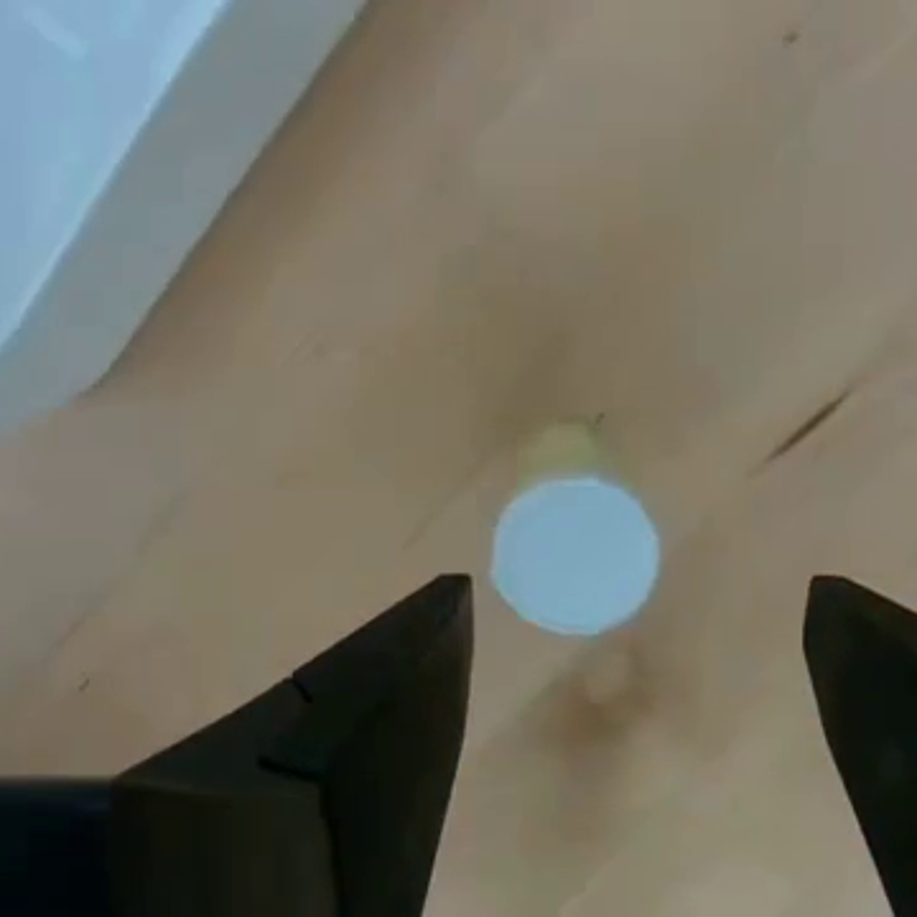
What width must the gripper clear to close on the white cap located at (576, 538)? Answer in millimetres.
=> 26 millimetres.
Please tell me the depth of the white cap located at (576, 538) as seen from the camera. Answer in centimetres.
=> 13 centimetres.
